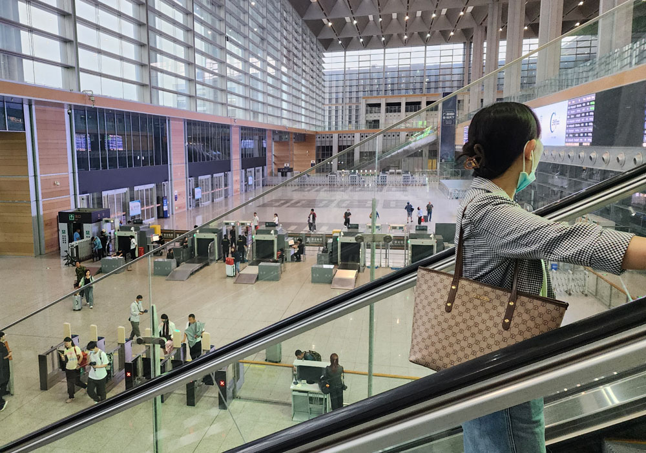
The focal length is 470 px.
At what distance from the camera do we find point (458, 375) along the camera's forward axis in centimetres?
85

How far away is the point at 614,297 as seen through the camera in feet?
6.58

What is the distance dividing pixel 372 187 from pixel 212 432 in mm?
1870

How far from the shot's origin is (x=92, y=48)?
18.5 meters

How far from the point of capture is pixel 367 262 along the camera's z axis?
299 cm

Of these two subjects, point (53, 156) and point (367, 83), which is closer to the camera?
point (53, 156)

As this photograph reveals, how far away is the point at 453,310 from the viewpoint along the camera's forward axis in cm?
126

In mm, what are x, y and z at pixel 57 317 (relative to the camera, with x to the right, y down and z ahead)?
(-5513, 1889, 9656)

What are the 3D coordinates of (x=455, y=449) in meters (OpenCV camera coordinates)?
(0.43, 0.72, 1.50)

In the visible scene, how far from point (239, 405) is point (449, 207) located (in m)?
1.77

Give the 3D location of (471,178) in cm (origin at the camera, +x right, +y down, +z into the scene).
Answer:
(89, -29, 280)

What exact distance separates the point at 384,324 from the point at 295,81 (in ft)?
153

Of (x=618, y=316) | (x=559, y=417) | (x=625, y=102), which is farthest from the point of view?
(x=625, y=102)

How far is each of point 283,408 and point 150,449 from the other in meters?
0.97

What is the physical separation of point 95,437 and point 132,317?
3.96 m

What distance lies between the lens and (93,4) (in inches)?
725

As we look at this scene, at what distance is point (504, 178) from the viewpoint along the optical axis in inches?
51.1

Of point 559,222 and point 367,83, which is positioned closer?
point 559,222

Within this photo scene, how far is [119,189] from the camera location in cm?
2062

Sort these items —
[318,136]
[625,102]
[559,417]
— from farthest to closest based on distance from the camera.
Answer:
[318,136] > [625,102] > [559,417]

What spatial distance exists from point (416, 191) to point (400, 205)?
0.54 ft

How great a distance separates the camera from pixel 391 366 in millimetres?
2652

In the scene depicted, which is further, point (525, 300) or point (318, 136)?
point (318, 136)
